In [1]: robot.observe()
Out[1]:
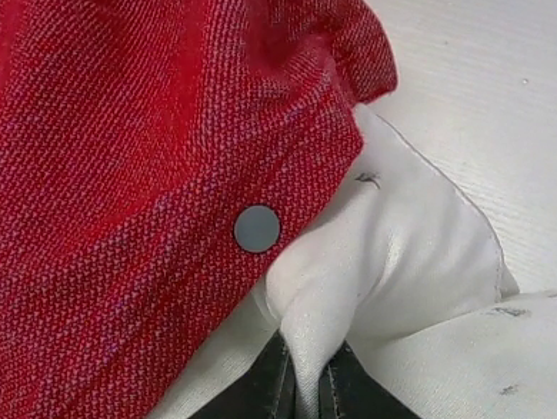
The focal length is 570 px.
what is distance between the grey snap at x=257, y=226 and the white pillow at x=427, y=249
The 3D distance between the grey snap at x=257, y=226 and the white pillow at x=427, y=249 comes to 4.8 cm.
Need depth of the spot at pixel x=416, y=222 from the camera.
Along the camera's viewing axis, the spot at pixel x=416, y=222 is 15.4 cm out.
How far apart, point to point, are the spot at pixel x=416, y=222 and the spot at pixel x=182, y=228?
The Euclidean distance from the spot at pixel x=416, y=222 to the spot at pixel x=182, y=228 measures 6.3 cm.
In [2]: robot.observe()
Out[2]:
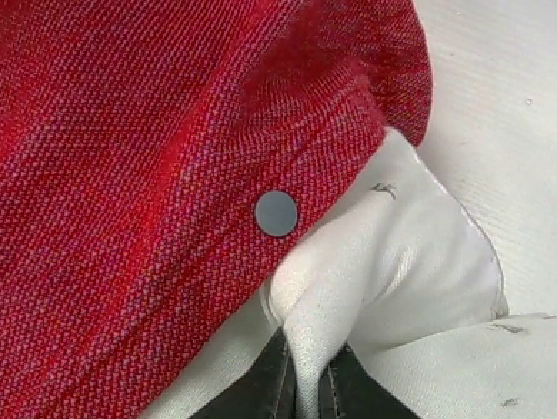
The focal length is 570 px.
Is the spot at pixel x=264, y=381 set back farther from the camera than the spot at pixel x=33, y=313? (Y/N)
N
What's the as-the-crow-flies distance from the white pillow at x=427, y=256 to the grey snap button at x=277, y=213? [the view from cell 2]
The Euclidean distance from the white pillow at x=427, y=256 to the grey snap button at x=277, y=213 measures 4.4 cm.
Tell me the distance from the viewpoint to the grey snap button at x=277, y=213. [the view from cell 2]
From the look of it, the grey snap button at x=277, y=213 is 14.0 cm from the camera.
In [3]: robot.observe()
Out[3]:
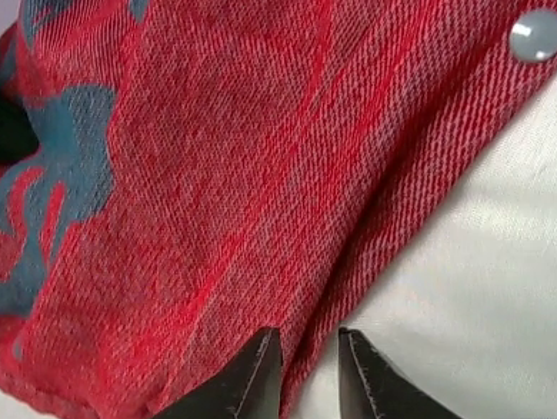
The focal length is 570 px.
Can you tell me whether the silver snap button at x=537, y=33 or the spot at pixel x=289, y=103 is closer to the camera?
Between the silver snap button at x=537, y=33 and the spot at pixel x=289, y=103, the lens is nearest to the silver snap button at x=537, y=33.
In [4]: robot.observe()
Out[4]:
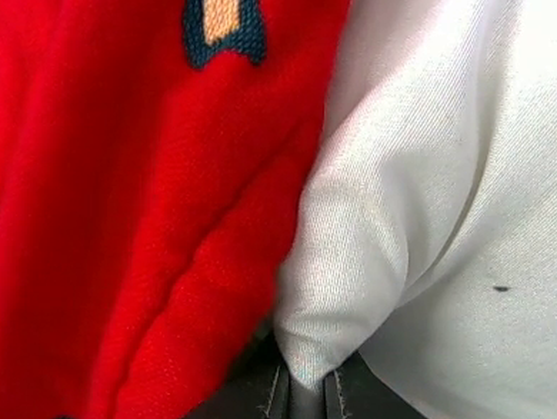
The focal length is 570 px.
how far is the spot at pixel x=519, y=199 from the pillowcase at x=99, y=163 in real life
The 3D distance between the pillowcase at x=99, y=163 and the spot at pixel x=519, y=199 comes to 10.7 cm.
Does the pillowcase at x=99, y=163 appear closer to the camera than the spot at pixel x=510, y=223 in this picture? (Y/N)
N
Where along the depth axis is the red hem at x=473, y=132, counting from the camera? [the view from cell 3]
In camera coordinates, the red hem at x=473, y=132 has a depth of 12.6 cm.
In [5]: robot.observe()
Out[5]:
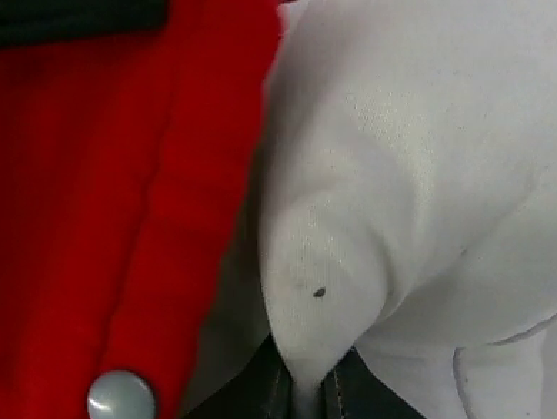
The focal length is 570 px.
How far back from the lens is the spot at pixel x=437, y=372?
The distance from the camera to the spot at pixel x=437, y=372 is 20.1 cm.
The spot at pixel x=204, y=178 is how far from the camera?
From where the picture was taken, the spot at pixel x=204, y=178 is about 10.8 cm away.
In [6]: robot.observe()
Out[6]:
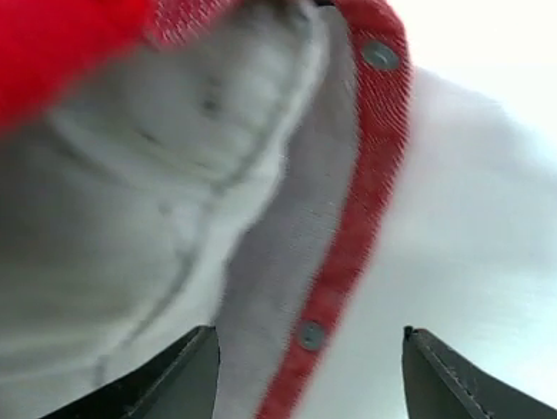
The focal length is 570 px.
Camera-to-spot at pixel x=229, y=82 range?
The spot at pixel x=229, y=82 has a depth from the camera of 17.9 cm.
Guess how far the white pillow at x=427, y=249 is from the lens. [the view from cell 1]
Measured from the camera, the white pillow at x=427, y=249 is 15.3 cm away.
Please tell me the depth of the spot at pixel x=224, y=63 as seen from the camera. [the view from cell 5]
The camera sees the spot at pixel x=224, y=63 at a depth of 10.7 cm.
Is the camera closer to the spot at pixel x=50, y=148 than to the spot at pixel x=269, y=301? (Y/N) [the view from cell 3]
N
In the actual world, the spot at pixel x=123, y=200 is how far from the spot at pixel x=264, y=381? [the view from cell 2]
Between the spot at pixel x=123, y=200 and the spot at pixel x=264, y=381, the distance is 6.8 cm.
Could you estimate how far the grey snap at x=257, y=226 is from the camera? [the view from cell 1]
Seen from the camera, the grey snap at x=257, y=226 lies at a depth of 14.2 cm.
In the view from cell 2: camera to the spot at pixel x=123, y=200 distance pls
The picture puts the spot at pixel x=123, y=200 at a depth of 14.7 cm.
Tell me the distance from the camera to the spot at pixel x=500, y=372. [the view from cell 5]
The range from the camera to the spot at pixel x=500, y=372 is 20.7 cm.
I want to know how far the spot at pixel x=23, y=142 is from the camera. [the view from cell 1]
In camera coordinates, the spot at pixel x=23, y=142 has a depth of 16.1 cm.
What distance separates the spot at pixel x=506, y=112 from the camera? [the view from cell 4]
The estimated depth of the spot at pixel x=506, y=112 from the camera is 11.9 cm.
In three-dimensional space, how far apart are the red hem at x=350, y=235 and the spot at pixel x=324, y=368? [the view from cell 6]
Going straight from the red hem at x=350, y=235 to the spot at pixel x=324, y=368 covers 5.7 cm.
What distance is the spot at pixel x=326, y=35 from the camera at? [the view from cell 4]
The depth at the spot at pixel x=326, y=35 is 13.4 cm.
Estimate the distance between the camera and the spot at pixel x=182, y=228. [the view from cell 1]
Looking through the camera, the spot at pixel x=182, y=228 is about 13.8 cm away.
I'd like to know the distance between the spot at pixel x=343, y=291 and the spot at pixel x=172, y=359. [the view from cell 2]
The distance separating the spot at pixel x=343, y=291 and the spot at pixel x=172, y=359 is roughly 4.4 cm.
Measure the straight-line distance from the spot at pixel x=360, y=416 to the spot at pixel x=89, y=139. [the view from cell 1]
The vector from the spot at pixel x=360, y=416 to the spot at pixel x=89, y=139 has a length of 11.9 cm.
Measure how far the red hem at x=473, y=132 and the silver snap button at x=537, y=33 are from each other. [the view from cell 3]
The red hem at x=473, y=132 and the silver snap button at x=537, y=33 are 2.4 cm apart.
